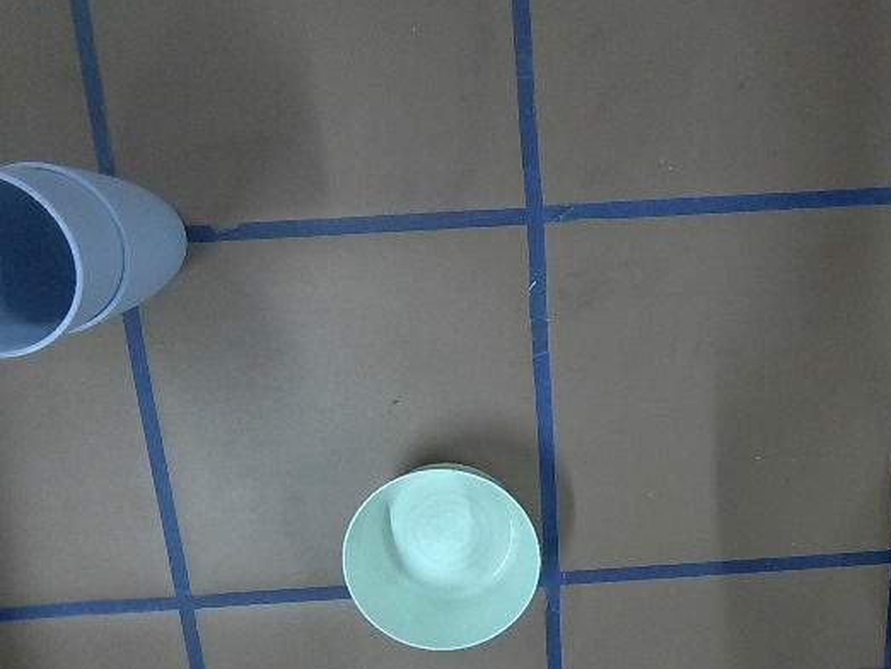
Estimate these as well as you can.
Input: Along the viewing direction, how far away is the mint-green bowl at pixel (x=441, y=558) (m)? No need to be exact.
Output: approximately 0.52 m
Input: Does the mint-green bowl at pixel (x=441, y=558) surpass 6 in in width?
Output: nope
